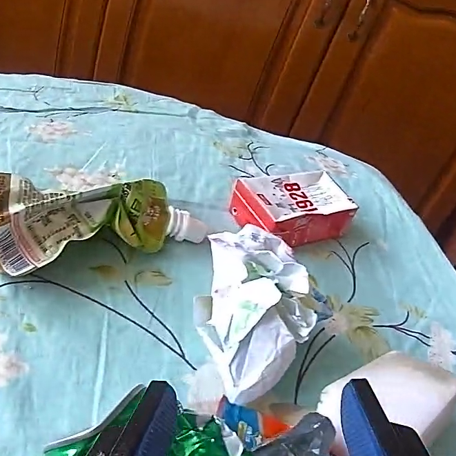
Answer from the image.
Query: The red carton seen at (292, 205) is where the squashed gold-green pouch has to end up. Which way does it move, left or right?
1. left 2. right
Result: 2
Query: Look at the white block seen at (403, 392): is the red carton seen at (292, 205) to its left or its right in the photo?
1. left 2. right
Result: 1
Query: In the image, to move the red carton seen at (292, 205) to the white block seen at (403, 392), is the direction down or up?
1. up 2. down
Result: 2
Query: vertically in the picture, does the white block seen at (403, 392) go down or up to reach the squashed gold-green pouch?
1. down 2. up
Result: 2
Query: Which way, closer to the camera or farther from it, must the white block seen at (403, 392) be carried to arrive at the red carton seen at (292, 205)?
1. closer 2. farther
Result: 2
